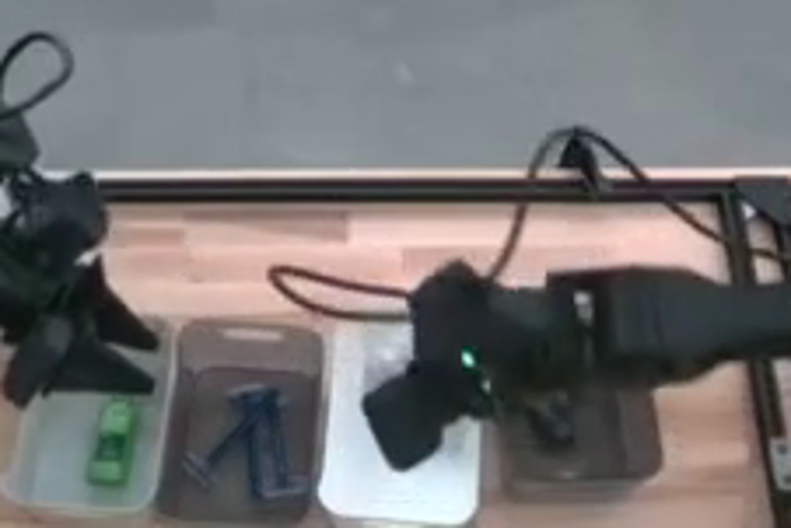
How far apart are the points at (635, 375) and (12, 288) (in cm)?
40.2
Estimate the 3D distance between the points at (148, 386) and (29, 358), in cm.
10.8
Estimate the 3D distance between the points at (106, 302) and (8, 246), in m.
0.100
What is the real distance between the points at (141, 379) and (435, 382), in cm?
22.3
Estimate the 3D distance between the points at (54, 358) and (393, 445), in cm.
25.9
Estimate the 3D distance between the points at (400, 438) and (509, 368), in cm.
11.0
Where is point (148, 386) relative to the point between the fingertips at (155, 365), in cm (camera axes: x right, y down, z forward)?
-0.1, 1.4, -3.0
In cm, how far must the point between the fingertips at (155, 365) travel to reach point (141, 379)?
3.7
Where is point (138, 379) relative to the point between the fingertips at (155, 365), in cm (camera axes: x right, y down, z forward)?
-0.7, 0.9, -3.6
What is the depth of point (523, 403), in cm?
79.1
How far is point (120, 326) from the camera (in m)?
0.812
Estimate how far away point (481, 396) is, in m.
0.811
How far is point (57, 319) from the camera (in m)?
0.692
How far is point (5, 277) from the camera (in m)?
0.727
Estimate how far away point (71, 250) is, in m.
0.721
